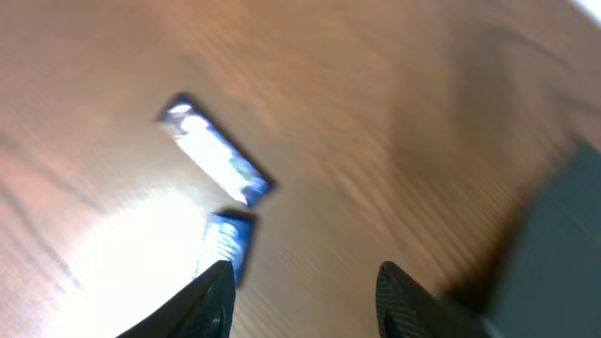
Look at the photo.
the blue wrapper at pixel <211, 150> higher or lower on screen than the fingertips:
higher
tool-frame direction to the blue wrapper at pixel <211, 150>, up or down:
down
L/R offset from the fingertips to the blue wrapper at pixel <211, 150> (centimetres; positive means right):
-9
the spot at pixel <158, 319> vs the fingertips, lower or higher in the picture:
lower
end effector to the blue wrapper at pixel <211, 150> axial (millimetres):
222
